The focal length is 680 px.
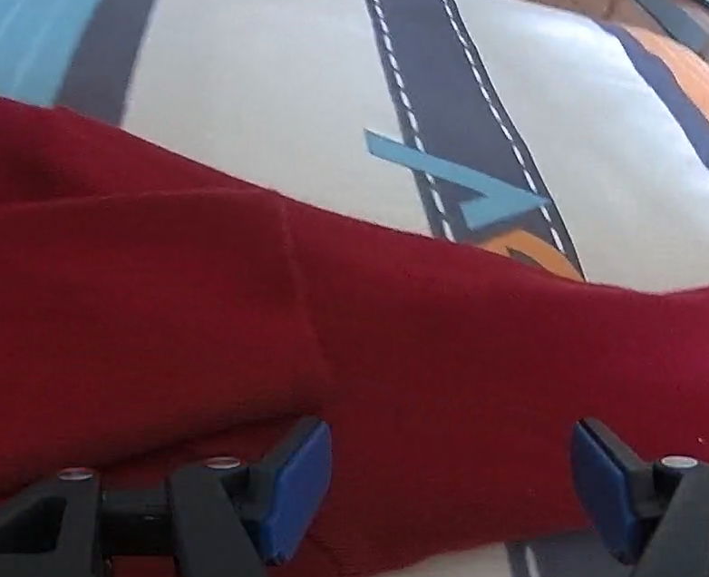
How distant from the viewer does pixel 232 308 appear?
194mm

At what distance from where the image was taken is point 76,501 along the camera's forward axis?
3.53 inches

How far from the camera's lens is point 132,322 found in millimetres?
182

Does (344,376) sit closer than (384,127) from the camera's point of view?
Yes

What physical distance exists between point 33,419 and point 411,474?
102 mm

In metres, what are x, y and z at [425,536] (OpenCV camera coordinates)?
(0.018, 0.066, 0.172)

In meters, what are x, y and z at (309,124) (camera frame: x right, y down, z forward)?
(-0.021, -0.073, 0.299)

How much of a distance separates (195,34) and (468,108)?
0.489ft

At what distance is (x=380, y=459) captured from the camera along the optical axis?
0.588 feet

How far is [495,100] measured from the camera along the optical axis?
0.348 m

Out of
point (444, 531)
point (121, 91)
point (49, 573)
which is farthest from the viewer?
point (121, 91)

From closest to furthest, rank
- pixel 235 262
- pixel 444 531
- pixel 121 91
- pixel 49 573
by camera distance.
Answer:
pixel 49 573 < pixel 444 531 < pixel 235 262 < pixel 121 91

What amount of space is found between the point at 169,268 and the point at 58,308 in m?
0.036

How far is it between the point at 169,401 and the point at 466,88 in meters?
0.248

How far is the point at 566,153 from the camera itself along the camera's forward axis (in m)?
0.328

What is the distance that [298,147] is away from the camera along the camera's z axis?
28.5 cm

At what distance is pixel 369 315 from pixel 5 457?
11.3 cm

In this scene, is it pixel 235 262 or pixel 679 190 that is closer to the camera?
pixel 235 262

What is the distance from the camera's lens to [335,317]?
7.98 inches

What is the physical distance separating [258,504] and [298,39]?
30.2 centimetres

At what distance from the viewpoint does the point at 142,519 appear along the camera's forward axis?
0.093 m

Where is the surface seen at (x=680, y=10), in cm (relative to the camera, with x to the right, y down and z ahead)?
(113.0, -99.7, 206.1)

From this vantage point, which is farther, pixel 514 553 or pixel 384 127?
pixel 384 127
